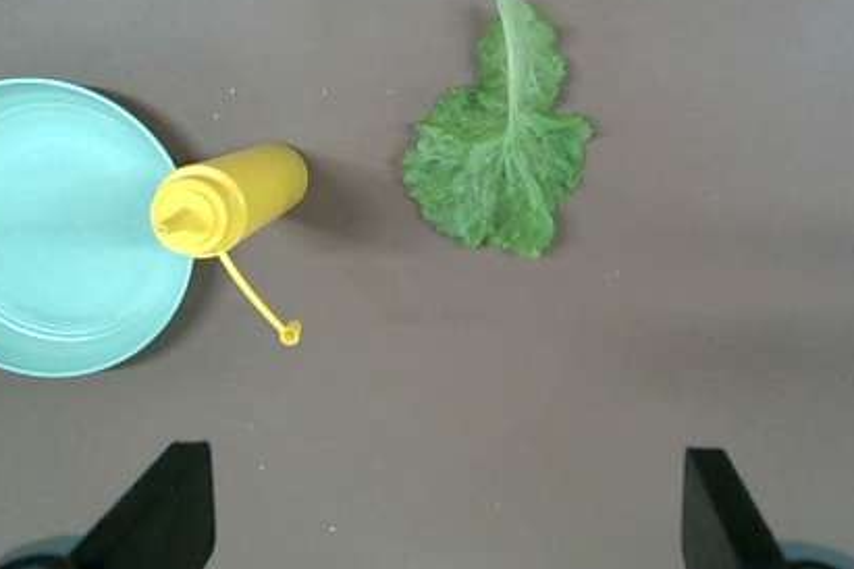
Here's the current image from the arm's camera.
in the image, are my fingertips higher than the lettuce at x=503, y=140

No.

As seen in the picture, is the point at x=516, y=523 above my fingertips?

No.

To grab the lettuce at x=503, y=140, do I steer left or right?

Right, as far as I can tell.

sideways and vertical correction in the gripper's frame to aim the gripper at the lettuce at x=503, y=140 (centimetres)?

Move the gripper 1.1 cm right and 4.0 cm up.

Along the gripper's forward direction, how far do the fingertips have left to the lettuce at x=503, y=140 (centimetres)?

About 36.0 cm along the axis.

